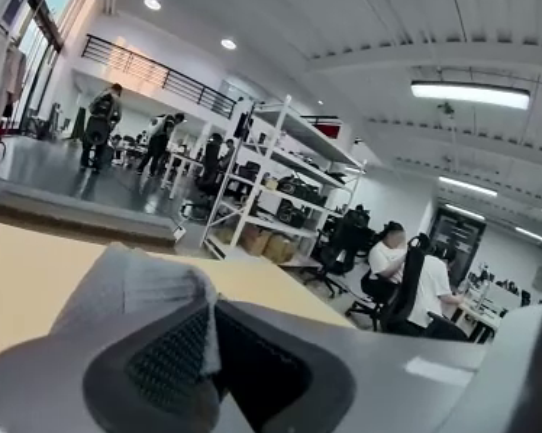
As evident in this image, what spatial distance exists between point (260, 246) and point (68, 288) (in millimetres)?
2463

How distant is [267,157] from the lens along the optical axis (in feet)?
7.256

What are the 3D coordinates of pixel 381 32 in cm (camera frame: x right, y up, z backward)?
(124.9, 177.9, -179.0)

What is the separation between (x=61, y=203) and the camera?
58.80 inches

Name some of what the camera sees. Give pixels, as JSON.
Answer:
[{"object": "sleeve", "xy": [134, 283]}]

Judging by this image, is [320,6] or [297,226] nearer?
[320,6]

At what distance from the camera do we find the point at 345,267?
9.667 ft

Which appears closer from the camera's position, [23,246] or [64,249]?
[23,246]

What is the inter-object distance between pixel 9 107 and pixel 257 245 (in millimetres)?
3732

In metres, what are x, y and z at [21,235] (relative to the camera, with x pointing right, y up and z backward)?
(-0.541, -0.060, -0.287)

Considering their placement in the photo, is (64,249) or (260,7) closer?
(64,249)

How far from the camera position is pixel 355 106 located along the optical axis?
3669 mm

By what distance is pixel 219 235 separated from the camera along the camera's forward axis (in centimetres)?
280.3

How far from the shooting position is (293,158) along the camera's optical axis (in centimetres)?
242.4

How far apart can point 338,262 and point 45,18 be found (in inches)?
260.58

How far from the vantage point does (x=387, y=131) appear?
3.865 m

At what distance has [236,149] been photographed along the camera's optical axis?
256.7 centimetres

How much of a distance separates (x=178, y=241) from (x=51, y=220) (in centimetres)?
141.2
